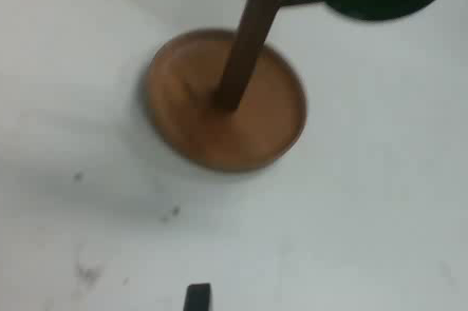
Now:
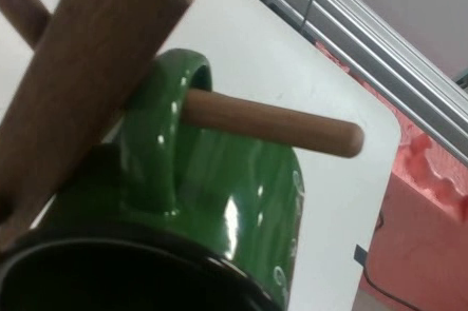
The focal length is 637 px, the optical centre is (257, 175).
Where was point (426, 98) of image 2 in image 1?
out of view
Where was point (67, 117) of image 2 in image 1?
out of view
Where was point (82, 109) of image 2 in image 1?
out of view
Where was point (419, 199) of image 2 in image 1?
out of view
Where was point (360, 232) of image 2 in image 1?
out of view
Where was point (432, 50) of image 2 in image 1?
out of view
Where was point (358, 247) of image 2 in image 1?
out of view
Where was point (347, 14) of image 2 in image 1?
out of view
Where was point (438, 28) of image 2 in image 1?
out of view
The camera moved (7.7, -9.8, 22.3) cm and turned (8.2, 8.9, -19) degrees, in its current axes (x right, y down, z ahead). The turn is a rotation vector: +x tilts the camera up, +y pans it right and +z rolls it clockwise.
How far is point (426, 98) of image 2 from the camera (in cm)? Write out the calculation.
Match in image 1: out of view, so can't triangulate
Depth by eye ≈ 92.6 cm
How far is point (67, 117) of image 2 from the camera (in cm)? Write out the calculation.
Match in image 1: out of view, so can't triangulate
Depth by eye ≈ 16.3 cm
